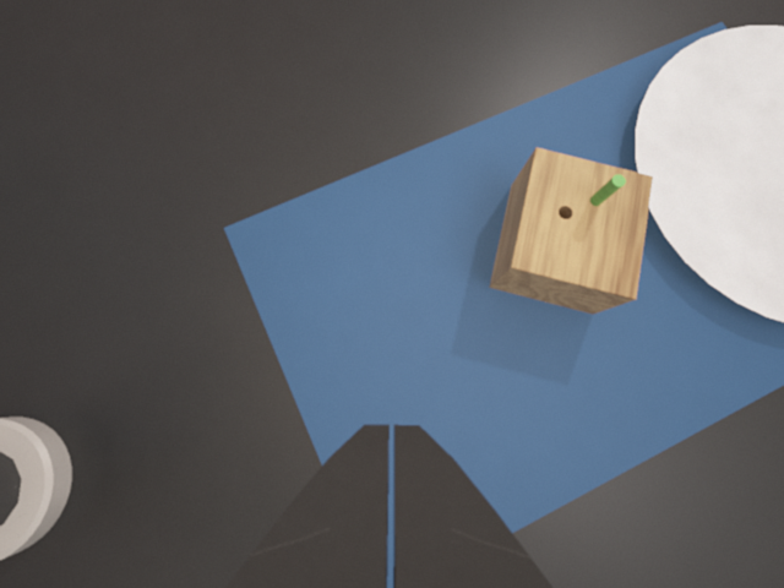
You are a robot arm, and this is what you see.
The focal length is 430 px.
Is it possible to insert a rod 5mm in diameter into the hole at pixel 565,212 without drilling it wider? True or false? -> True
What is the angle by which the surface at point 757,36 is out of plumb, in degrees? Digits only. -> 79
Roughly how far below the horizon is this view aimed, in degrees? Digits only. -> 78
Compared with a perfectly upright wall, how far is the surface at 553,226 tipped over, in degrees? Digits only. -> 90
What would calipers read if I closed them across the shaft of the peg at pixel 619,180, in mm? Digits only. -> 8
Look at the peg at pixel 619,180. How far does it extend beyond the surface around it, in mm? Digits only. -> 29
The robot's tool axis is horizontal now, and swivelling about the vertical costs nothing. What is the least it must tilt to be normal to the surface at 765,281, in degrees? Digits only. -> 79
